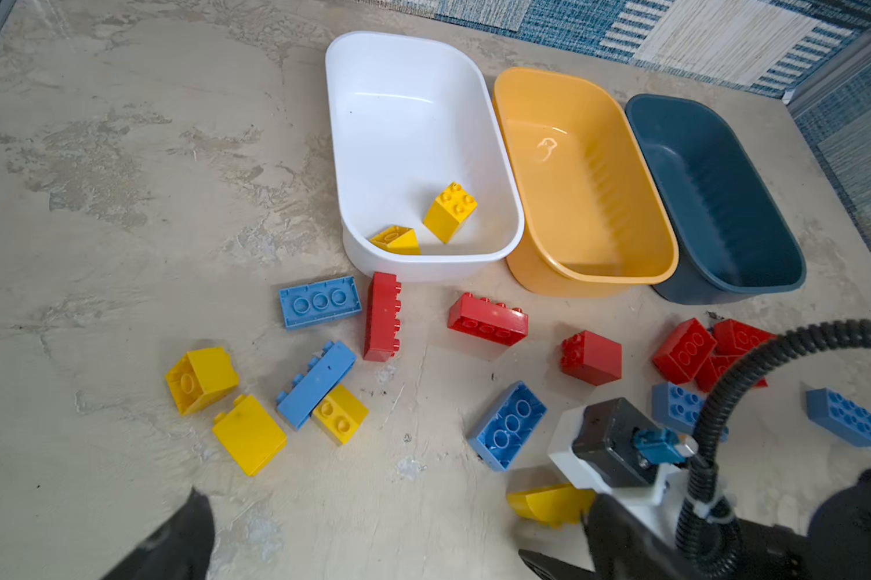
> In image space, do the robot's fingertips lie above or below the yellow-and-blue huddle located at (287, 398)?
below
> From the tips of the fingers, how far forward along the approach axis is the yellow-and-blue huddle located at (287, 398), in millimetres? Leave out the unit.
148
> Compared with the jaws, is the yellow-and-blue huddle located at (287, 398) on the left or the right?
left
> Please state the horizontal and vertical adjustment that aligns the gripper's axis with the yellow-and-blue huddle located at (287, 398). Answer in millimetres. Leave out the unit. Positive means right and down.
(-82, 97)
